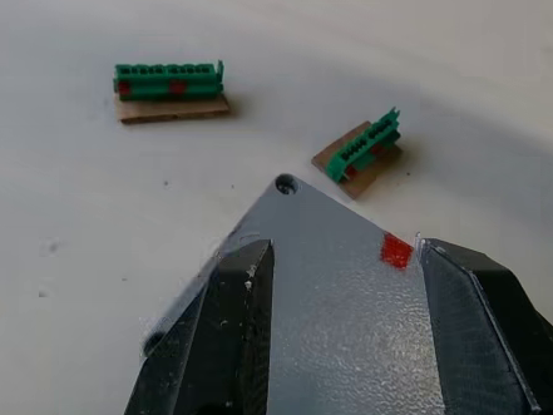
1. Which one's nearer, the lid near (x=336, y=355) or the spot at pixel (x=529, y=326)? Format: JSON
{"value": "spot at pixel (x=529, y=326)"}
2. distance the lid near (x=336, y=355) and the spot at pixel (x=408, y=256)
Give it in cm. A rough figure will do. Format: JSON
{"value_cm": 4}
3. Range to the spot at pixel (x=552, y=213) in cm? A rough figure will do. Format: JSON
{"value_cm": 25}
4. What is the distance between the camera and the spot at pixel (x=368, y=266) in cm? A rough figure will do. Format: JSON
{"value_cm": 14}
